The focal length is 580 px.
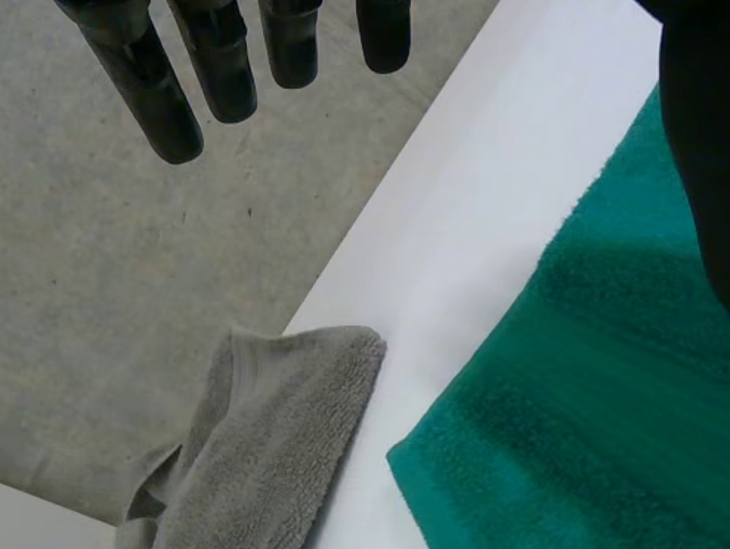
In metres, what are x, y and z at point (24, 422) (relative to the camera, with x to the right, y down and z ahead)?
(-0.340, 0.148, 0.596)

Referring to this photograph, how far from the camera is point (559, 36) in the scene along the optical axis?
0.420 metres

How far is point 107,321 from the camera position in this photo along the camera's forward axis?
23.62 inches

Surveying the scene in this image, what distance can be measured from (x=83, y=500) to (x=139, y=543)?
0.899 ft

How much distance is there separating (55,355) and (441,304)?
1.437ft

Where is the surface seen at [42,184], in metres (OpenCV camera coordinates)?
(-0.304, -0.085, 0.565)

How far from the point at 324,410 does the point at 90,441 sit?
1.300ft

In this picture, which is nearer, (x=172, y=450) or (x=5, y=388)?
(x=172, y=450)

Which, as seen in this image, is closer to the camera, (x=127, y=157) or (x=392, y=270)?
(x=392, y=270)

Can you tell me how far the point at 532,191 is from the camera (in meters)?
0.322

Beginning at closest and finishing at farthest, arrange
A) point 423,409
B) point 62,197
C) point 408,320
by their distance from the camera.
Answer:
point 423,409 < point 408,320 < point 62,197

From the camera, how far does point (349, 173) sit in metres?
0.638

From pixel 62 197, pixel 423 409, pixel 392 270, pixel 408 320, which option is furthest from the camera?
pixel 62 197

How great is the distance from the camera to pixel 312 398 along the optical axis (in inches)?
13.48

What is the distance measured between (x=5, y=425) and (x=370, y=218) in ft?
1.369

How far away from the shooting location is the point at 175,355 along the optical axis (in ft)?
2.042

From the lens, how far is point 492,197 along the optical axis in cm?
36.4

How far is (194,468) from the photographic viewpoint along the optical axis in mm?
387

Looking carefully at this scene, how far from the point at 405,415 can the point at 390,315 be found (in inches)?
3.98

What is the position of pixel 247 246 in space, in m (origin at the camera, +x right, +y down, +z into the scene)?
(-0.123, -0.030, 0.623)

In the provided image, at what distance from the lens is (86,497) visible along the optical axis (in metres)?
0.623

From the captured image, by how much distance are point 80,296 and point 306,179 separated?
0.254 metres

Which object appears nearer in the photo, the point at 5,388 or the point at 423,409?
the point at 423,409
